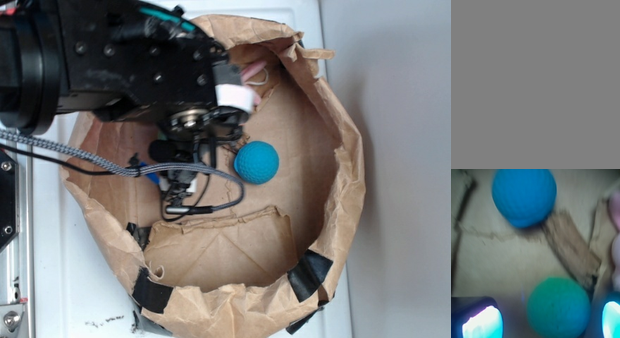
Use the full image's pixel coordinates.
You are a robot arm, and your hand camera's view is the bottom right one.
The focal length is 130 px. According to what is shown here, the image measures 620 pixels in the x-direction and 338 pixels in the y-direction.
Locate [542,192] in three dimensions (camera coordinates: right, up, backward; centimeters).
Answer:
(0.4, 3.3, -7.2)

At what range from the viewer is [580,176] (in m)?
0.10

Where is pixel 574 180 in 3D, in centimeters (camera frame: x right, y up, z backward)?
(3.0, 5.7, -10.1)

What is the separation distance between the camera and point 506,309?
101 millimetres

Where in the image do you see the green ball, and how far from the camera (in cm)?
(558, 309), 6.9 cm

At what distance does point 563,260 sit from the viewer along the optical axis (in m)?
0.09

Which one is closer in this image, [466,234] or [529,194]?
[529,194]

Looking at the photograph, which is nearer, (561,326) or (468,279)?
(561,326)

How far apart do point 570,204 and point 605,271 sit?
57 mm

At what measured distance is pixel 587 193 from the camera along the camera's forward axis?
0.328 ft

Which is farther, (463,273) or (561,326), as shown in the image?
(463,273)

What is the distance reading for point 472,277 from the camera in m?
0.10

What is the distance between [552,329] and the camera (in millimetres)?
67

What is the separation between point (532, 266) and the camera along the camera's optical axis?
10.2 centimetres

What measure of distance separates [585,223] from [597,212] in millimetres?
12

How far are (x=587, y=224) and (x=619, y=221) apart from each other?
22 millimetres

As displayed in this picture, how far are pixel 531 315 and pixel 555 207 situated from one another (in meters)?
0.08

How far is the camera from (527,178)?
0.07 m
